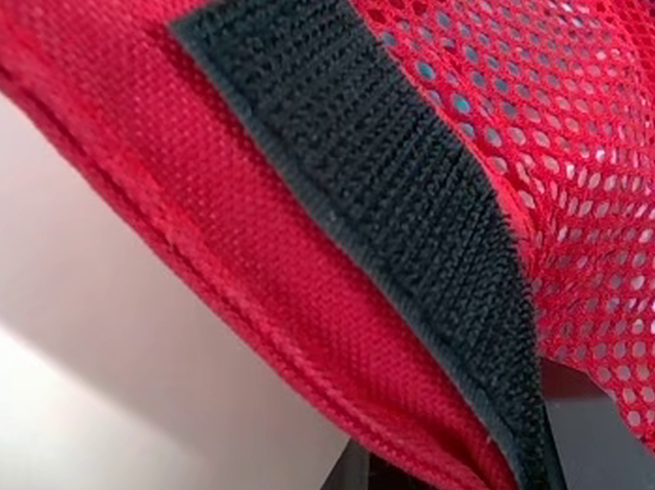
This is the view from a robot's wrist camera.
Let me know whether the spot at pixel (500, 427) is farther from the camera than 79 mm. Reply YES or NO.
NO

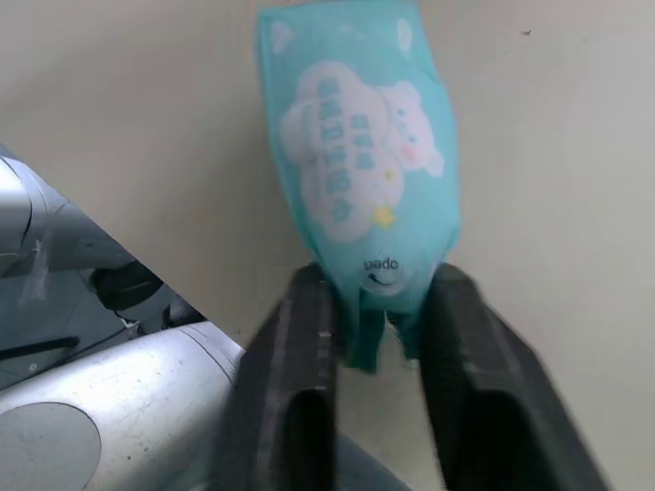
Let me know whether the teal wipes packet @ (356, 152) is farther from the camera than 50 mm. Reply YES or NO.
YES

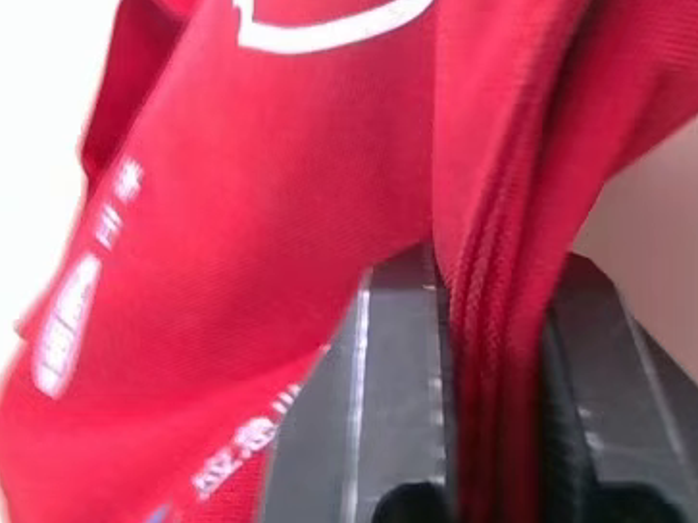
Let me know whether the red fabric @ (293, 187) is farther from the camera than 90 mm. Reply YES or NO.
YES

